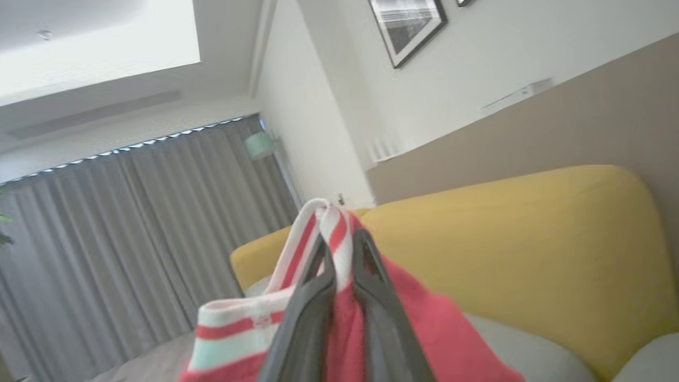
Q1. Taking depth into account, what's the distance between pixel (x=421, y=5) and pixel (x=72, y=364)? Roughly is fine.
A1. about 405 cm

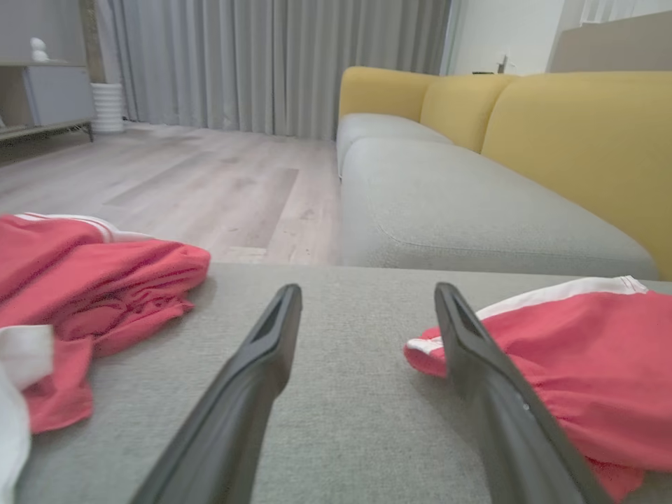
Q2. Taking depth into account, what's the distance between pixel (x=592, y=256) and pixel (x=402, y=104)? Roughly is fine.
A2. about 233 cm

